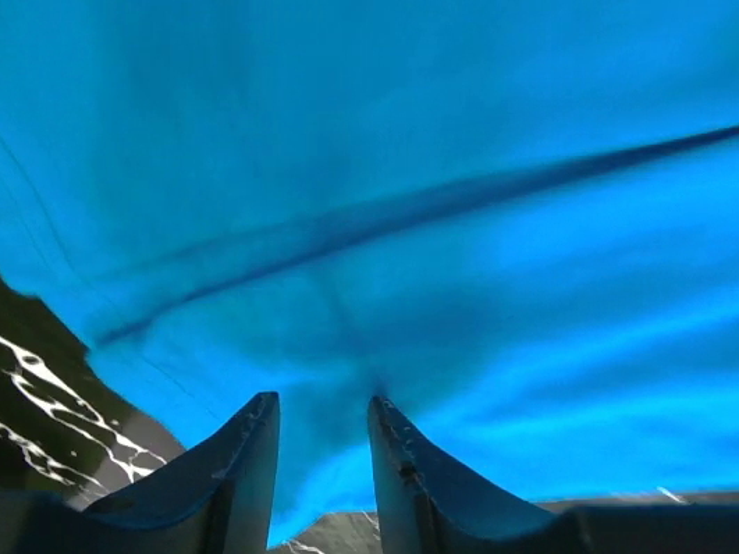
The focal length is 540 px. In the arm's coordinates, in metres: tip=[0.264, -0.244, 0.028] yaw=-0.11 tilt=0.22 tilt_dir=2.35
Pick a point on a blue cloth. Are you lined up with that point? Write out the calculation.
Blue cloth: pixel (330, 205)
Going straight down, the gripper lands at: (331, 379)
Gap right in the picture ≈ -0.001 m
Gap up in the picture ≈ 0.053 m
Picture right, in the arm's axes = (cos(yaw), sin(yaw)) = (cos(-0.11), sin(-0.11)) = (0.994, -0.110)
Picture up, in the arm's axes = (-sin(yaw), cos(yaw)) = (0.110, 0.994)
Move = gap right × picture right + gap up × picture up = -0.001 × (0.994, -0.110) + 0.053 × (0.110, 0.994) = (0.005, 0.053) m
Target = tip + move = (0.264, -0.244) + (0.005, 0.053) = (0.269, -0.191) m
Length of the move = √(0.005² + 0.053²) = 0.053 m
Lined up (within 0.02 m)? 0.053 ≥ 0.02, so no
